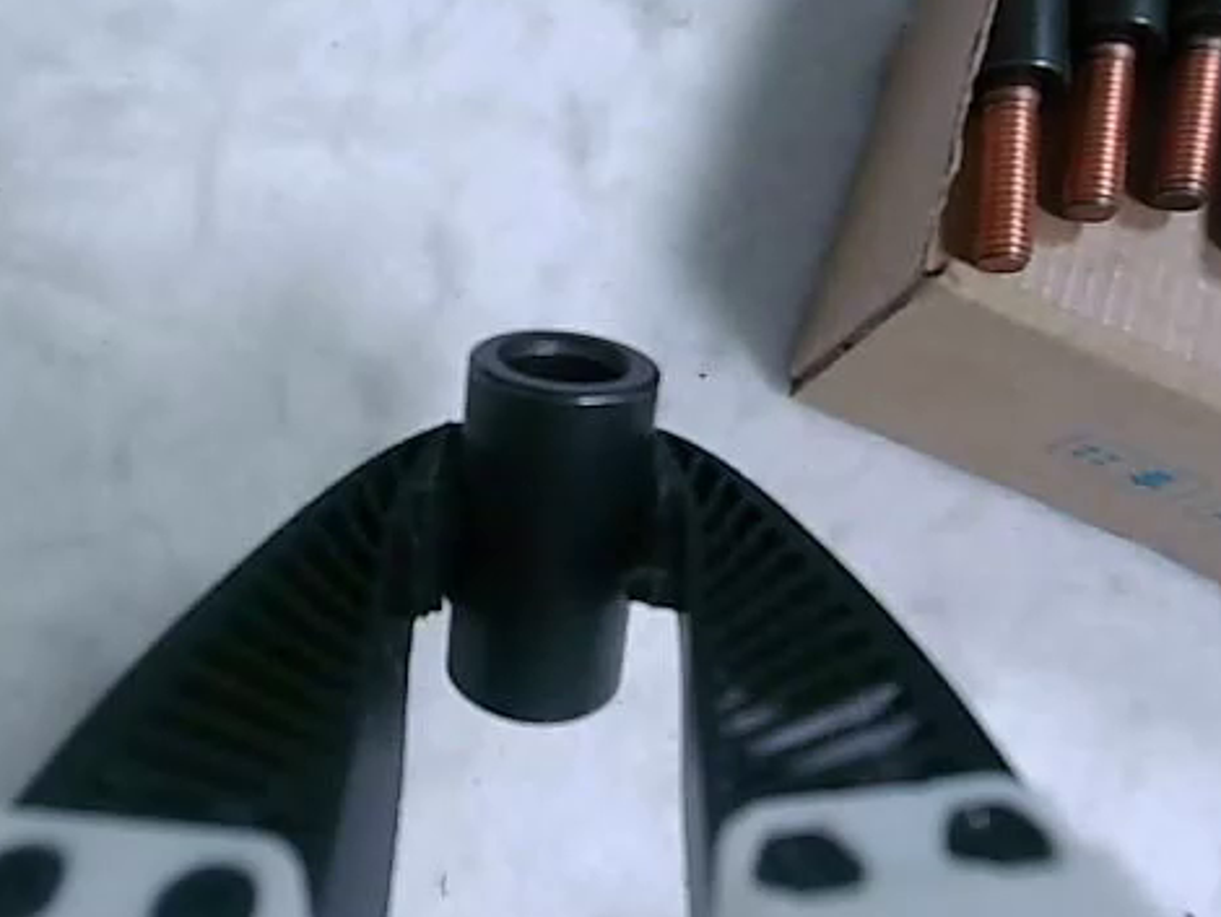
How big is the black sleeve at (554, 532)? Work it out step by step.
Real size ≈ 4.2 cm
Opposite edges: (540, 720), (570, 334)
Apparent size = sqrt((570 - 540)^2 + (720 - 334)^2) = 387 px
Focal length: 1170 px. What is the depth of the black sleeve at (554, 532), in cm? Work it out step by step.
Distance from the camera = focal length * real size / apparent size = 1170 * 4.2 / 387 = 12.7 cm
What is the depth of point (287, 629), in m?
0.10
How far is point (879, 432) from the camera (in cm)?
18.7
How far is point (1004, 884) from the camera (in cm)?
7.8
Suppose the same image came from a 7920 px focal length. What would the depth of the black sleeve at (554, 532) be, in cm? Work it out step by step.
Distance from the camera = focal length * real size / apparent size = 7920 * 4.2 / 387 = 86.0 cm
